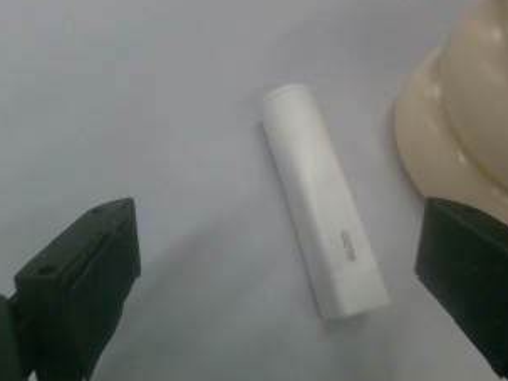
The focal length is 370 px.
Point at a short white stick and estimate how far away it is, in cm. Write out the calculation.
Position in the image: (324, 237)
Edges: (285, 85), (357, 314)
Apparent size = √((357 - 285)² + (314 - 85)²) = 240 px
Physical size ≈ 8.9 cm
Distance from the camera = focal length · physical size / apparent size = 370 · 8.9 / 240 = 13.7 cm
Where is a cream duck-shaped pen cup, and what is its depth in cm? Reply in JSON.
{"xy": [507, 120], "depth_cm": 11.3}
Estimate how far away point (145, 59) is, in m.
0.165
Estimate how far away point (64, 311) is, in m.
0.064
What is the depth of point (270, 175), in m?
0.153
